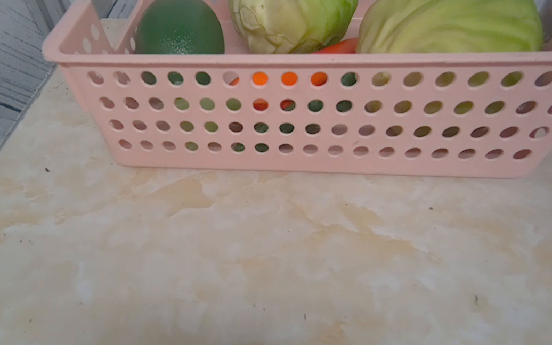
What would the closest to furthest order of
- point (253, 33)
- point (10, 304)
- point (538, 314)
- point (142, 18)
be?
point (10, 304)
point (538, 314)
point (142, 18)
point (253, 33)

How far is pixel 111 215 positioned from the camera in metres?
0.20

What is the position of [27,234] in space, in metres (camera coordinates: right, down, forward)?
(-0.149, 0.035, 0.193)

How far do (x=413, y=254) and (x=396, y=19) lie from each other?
119 mm

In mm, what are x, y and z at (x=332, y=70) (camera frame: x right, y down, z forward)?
(25, -45, 180)

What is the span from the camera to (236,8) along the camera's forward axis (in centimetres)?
26.3

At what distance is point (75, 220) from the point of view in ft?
0.66

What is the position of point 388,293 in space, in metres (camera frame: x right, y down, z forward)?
(0.054, 0.058, 0.187)

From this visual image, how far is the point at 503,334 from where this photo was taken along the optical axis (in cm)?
17.9

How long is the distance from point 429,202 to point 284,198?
0.08m

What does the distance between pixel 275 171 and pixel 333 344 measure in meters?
0.10

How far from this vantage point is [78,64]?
0.18 m

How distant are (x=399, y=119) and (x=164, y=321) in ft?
0.51

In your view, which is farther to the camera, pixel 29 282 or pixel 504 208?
pixel 504 208

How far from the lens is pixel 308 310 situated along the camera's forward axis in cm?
17.8

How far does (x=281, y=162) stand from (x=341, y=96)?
2.12 inches

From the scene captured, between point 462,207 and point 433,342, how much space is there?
80 millimetres

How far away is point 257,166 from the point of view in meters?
0.23

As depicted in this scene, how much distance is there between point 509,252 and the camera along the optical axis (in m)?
0.21

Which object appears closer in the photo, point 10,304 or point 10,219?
point 10,304

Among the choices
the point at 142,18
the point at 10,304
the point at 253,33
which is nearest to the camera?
the point at 10,304

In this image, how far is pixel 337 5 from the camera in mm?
253

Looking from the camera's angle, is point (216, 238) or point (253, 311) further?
point (216, 238)
